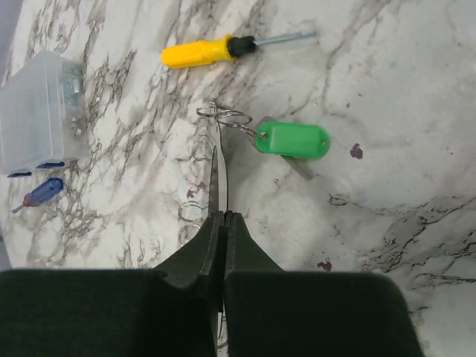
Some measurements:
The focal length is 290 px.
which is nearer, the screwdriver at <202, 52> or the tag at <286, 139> the tag
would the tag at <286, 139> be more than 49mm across nope
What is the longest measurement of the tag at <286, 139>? 44mm
